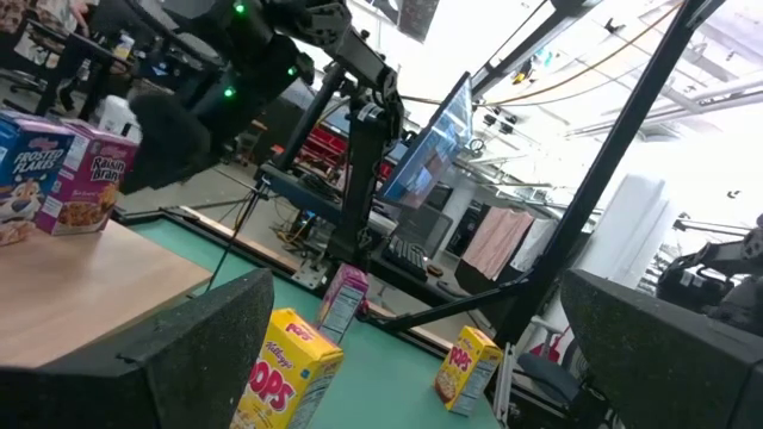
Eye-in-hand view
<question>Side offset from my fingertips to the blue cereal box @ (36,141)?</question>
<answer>Left 13.1in</answer>
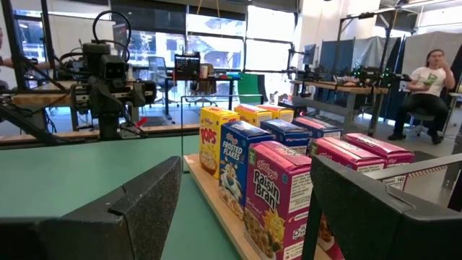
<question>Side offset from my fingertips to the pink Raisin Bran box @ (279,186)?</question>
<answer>Right 1.5in</answer>
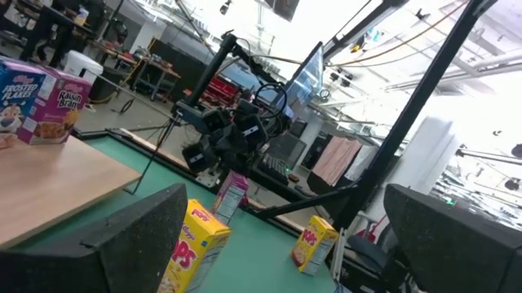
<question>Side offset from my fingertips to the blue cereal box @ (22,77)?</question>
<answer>Left 13.1in</answer>
